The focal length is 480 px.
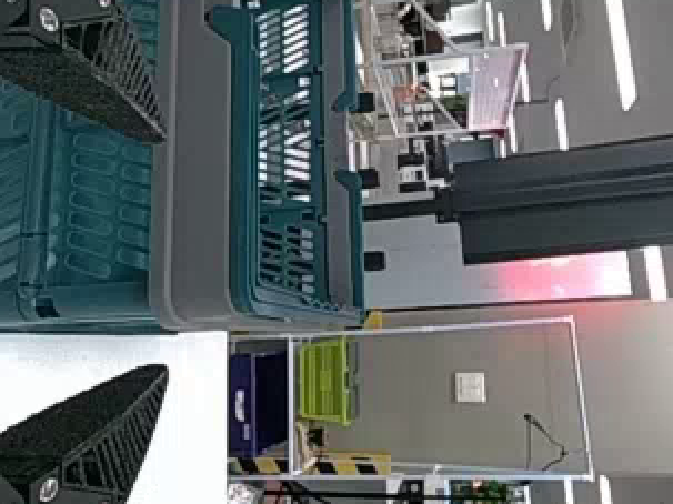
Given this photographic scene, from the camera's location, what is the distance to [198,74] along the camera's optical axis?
0.900 ft

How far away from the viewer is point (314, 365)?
1960 mm

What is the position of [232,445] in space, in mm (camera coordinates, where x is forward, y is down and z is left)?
(1732, 690, 372)

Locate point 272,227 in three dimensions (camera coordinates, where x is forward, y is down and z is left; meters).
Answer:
(0.579, -0.029, 0.076)

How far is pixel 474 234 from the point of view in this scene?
1.512 m

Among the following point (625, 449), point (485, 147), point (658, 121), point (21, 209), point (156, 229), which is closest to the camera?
point (156, 229)

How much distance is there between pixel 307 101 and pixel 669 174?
1217 mm

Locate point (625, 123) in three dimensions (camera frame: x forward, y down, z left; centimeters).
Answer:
(395.1, -108.7, -243.4)

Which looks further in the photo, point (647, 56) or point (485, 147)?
point (485, 147)

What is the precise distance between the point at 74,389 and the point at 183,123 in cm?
30.0

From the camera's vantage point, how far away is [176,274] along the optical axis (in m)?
0.258

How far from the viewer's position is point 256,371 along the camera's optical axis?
189.0cm

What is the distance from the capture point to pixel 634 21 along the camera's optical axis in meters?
3.882

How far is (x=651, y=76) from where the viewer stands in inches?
140.28

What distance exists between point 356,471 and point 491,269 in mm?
1075

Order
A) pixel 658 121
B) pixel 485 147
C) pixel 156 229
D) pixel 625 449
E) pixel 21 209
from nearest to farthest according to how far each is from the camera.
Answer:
pixel 156 229
pixel 21 209
pixel 625 449
pixel 658 121
pixel 485 147

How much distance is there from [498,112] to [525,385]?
122.1 centimetres

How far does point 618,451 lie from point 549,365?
0.417 metres

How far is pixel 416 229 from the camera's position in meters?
2.282

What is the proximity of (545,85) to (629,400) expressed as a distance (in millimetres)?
5308

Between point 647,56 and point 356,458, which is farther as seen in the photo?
point 647,56

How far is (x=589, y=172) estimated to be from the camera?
1408 millimetres

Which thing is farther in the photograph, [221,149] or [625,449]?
[625,449]
